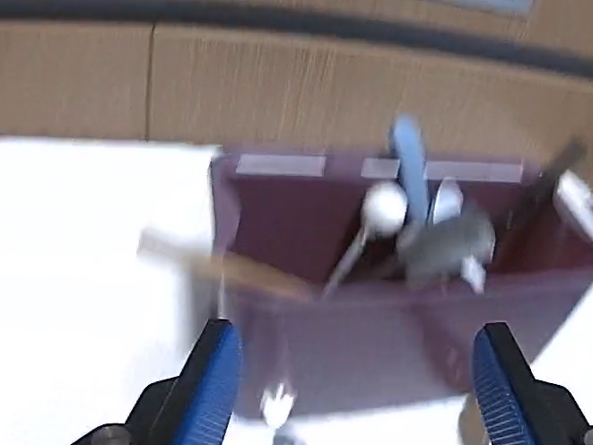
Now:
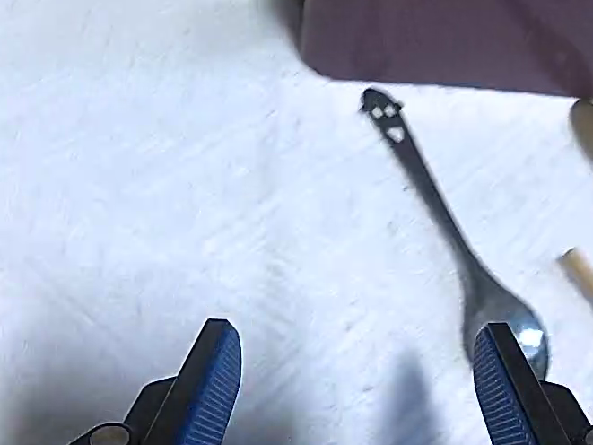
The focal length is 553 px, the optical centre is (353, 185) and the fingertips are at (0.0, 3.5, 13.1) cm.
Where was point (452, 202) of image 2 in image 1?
out of view
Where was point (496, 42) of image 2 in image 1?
[393, 358]
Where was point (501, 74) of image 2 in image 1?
[396, 389]
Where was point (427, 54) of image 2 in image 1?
[331, 382]
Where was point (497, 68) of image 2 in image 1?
[393, 384]
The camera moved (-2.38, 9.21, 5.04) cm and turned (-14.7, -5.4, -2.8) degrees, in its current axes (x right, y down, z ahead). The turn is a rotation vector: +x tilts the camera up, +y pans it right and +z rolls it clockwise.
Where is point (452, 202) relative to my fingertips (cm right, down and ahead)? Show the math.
Match in image 1: out of view, so can't triangulate
Depth by eye ≈ 20.1 cm
Right of the camera = (x − centre x) × depth / focal length = (452 − 353) × 20.1 / 553 = 3.6 cm
Down from the camera = (y − centre y) × depth / focal length = (202 − 185) × 20.1 / 553 = 0.6 cm
From the fingertips = (right, down, depth) − fingertips = (3.6, 0.6, 20.1) − (0.0, 3.5, 13.1) = (3.6, -2.9, 7.0) cm
Between the fingers? no
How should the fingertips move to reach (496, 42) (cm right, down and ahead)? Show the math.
Match in image 1: (393, 358)
Lens distortion: too large to triangulate
Depth by eye ≈ 22.3 cm
Right of the camera ≈ 6.0 cm
Down from the camera ≈ -6.1 cm
From the fingertips = (right, down, depth) − fingertips = (6.0, -6.1, 22.3) − (0.0, 3.5, 13.1) = (6.0, -9.6, 9.2) cm
Between the fingers? no
